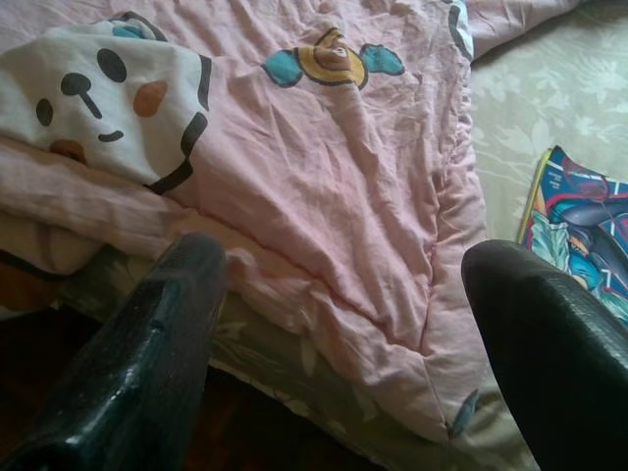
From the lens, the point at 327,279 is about 26.4 centimetres away.
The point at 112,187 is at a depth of 26.5 centimetres.
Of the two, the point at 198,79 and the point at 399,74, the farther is the point at 399,74.
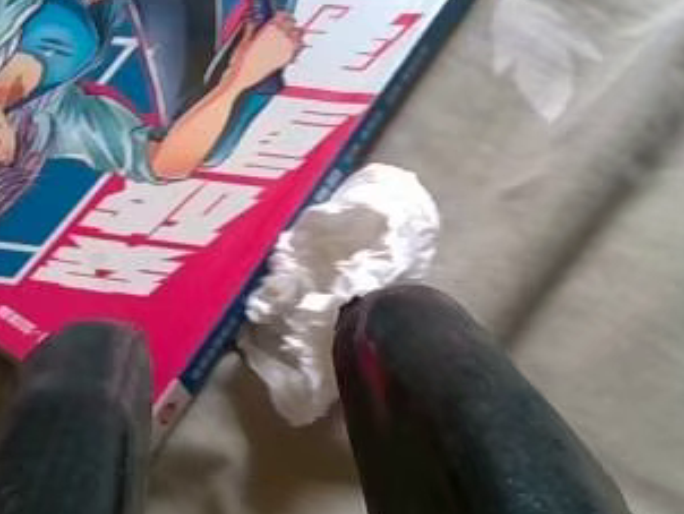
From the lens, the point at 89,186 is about 22.1 centimetres away.
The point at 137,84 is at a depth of 23.5 centimetres.
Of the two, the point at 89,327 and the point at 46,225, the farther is the point at 46,225.
